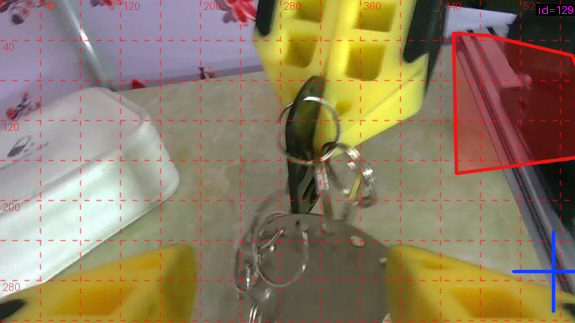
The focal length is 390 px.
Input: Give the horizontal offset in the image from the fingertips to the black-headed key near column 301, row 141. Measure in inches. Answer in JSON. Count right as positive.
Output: {"right_in": 0.1}
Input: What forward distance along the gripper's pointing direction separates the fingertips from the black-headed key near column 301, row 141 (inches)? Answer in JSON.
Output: {"value_in": 0.8}
